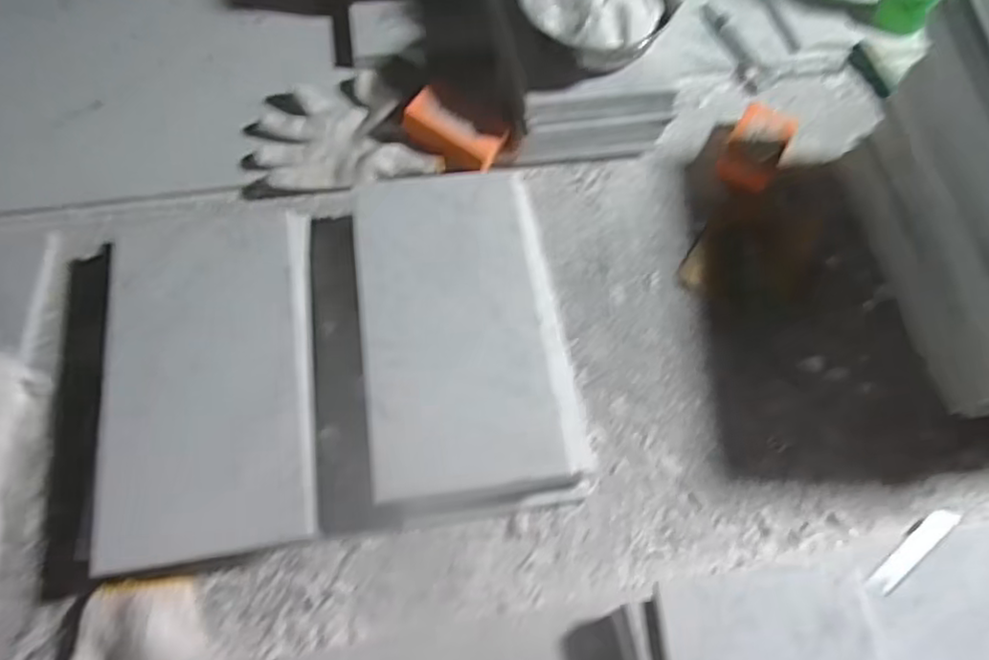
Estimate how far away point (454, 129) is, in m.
0.664
